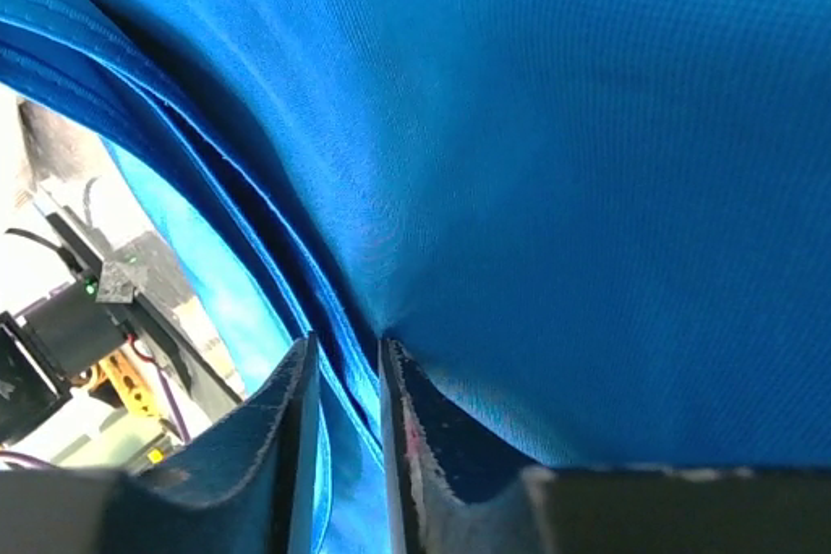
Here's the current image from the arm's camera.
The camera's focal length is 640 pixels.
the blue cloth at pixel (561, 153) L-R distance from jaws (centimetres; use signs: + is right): 2.6
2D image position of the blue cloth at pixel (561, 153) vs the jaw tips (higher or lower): higher
